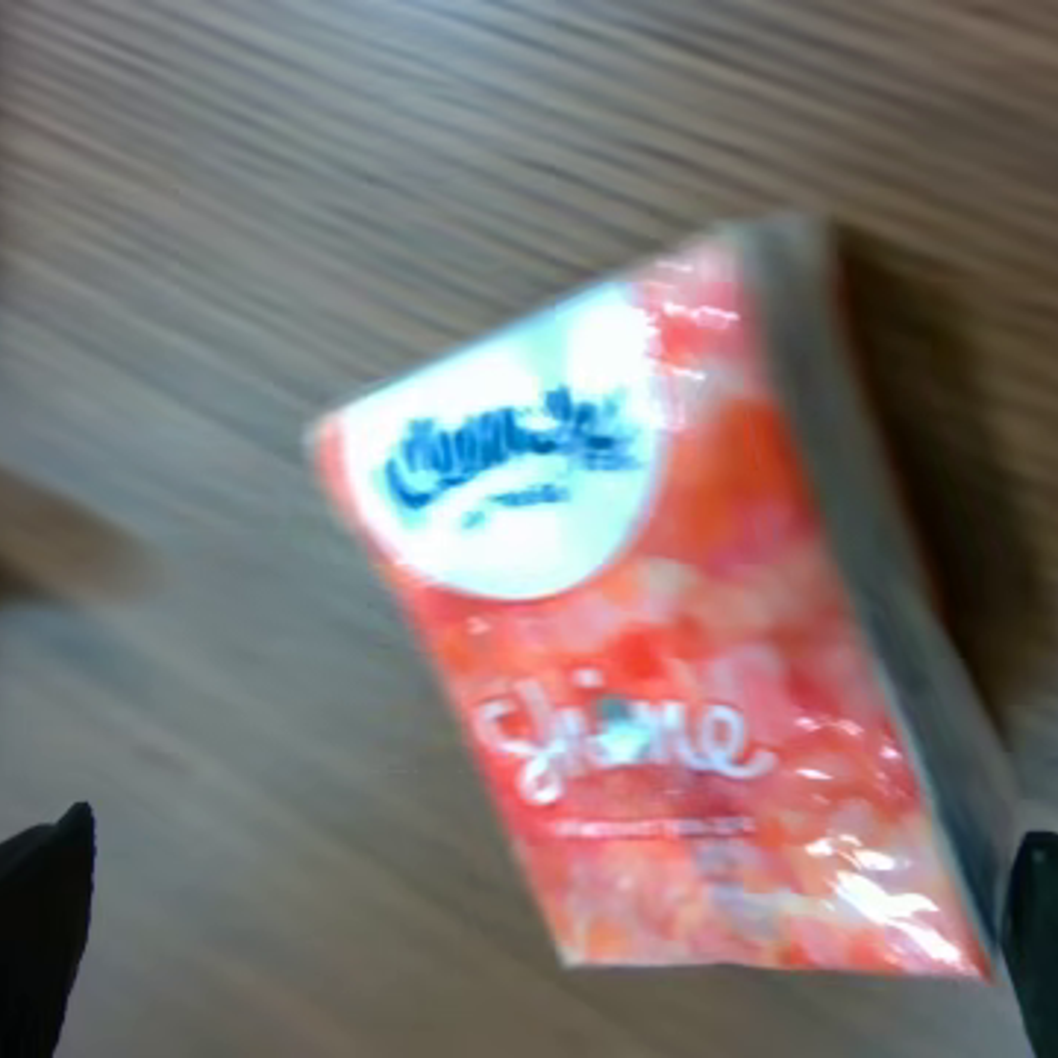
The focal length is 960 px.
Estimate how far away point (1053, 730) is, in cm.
10.8
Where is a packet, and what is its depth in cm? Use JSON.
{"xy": [609, 489], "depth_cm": 8.5}
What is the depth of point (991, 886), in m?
0.09
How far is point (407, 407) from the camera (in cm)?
9.4
